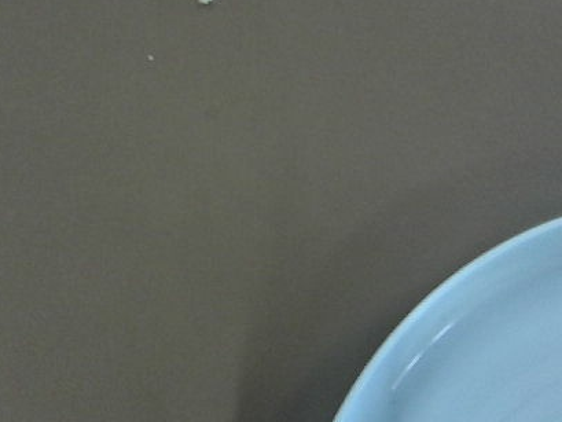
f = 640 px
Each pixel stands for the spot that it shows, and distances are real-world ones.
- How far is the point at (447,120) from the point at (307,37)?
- Estimated: 4.3 cm.
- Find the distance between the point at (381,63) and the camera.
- Maybe 16.6 cm.
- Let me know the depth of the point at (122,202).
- Roughly 15.9 cm from the viewpoint.
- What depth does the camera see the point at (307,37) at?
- Looks like 16.4 cm.
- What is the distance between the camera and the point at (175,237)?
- Its depth is about 16.0 cm.
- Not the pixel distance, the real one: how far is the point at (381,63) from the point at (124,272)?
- I get 8.5 cm.
